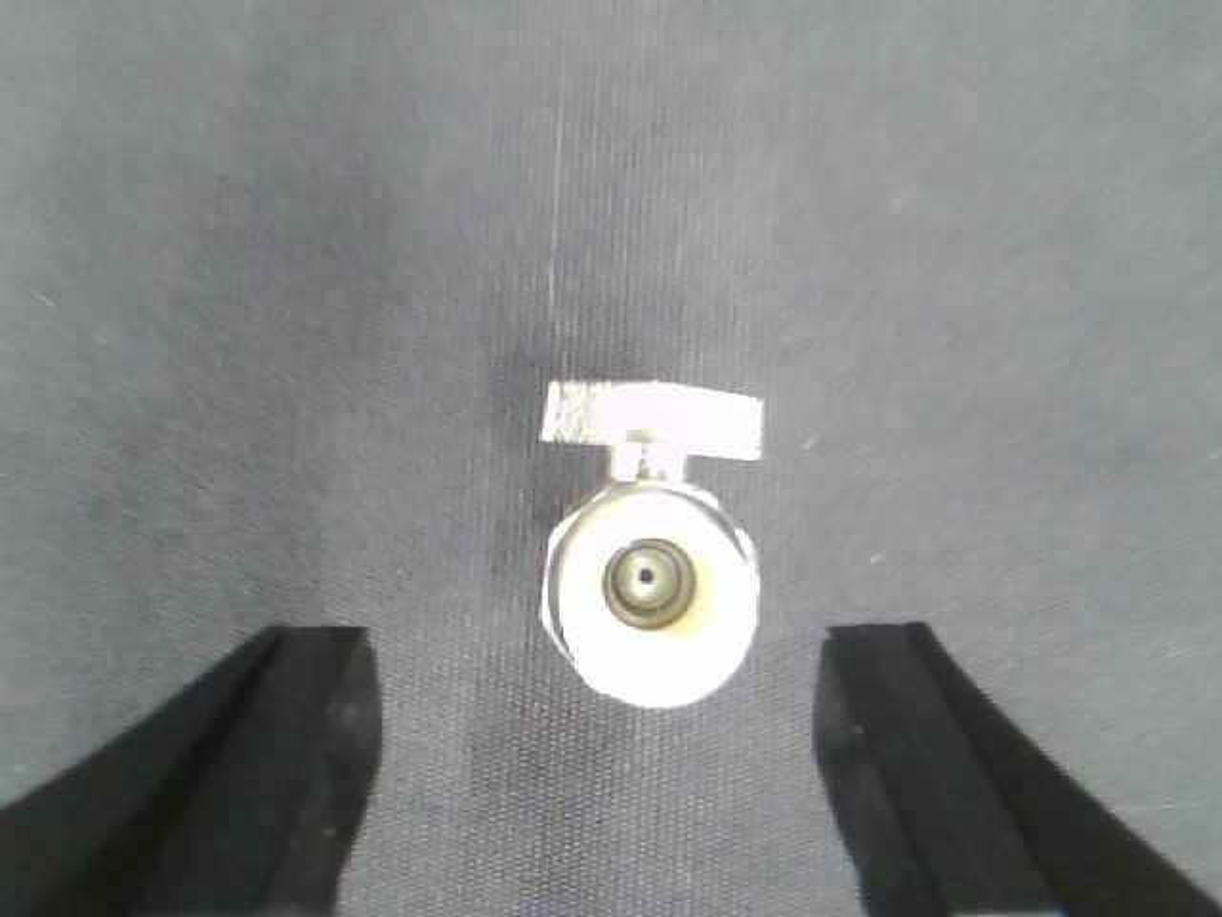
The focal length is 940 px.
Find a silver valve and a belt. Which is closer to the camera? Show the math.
Silver valve: at (650, 602), depth ~ 18.8 cm
Belt: at (231, 287), depth ~ 26.8 cm
Compare the depths: 18.8 < 26.8
Answer: silver valve
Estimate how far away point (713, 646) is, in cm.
18.0
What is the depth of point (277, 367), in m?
0.268
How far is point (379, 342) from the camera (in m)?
0.268
